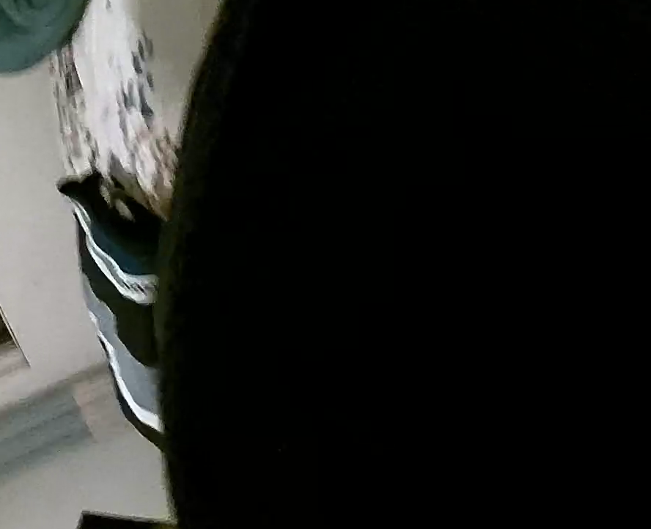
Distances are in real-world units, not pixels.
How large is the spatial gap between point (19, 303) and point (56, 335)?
258mm

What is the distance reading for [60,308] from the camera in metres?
1.689

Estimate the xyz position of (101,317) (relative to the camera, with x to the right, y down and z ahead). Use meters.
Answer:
(-0.245, 0.050, 0.446)

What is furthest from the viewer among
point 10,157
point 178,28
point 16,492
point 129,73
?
point 16,492

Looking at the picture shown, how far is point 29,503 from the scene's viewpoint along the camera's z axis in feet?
5.559

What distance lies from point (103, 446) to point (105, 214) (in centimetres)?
223.4

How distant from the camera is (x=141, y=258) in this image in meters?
0.328

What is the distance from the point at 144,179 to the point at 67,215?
4.599ft

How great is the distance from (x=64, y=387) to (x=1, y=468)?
595 millimetres

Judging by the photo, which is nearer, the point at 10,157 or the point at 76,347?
the point at 10,157

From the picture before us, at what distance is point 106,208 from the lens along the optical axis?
360 millimetres

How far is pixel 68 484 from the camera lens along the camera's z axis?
184.7 cm

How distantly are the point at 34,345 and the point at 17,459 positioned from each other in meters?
0.654

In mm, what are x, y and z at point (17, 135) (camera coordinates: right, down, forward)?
(-1031, -468, 1203)

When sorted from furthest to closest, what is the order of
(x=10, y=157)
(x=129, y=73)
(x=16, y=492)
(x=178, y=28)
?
1. (x=16, y=492)
2. (x=10, y=157)
3. (x=129, y=73)
4. (x=178, y=28)

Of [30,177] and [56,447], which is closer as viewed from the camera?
[30,177]

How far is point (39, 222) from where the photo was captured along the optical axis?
1.435 metres

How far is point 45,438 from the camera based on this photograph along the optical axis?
1.794 m

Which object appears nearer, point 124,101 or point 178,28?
point 178,28

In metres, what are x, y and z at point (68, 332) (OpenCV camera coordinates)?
(-1.168, 0.264, 1.779)

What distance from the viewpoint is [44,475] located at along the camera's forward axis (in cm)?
184.6

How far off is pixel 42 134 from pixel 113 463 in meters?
1.664

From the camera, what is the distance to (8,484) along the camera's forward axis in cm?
173.7
